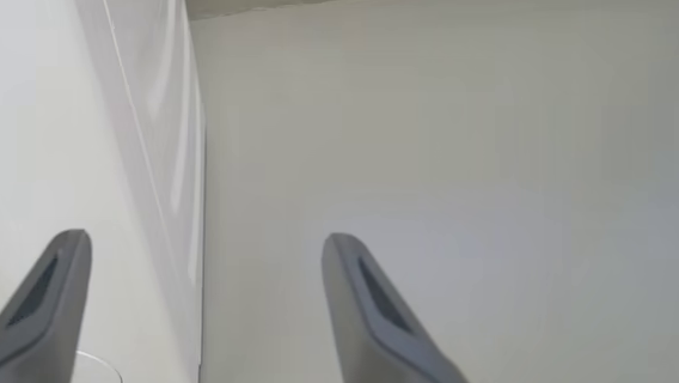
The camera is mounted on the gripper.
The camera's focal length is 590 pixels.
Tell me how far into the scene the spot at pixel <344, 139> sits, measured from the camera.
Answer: Roughly 28.8 inches.
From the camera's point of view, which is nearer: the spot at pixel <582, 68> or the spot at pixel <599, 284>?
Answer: The spot at pixel <599, 284>.
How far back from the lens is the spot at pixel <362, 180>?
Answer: Roughly 26.8 inches.
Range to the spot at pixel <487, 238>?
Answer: Roughly 24.5 inches.
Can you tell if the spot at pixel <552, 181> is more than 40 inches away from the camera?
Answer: No.
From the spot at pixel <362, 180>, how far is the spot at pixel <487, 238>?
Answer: Roughly 5.5 inches.
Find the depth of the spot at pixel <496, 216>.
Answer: Roughly 25.4 inches.
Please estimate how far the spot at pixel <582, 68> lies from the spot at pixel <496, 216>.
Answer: Roughly 11.7 inches.
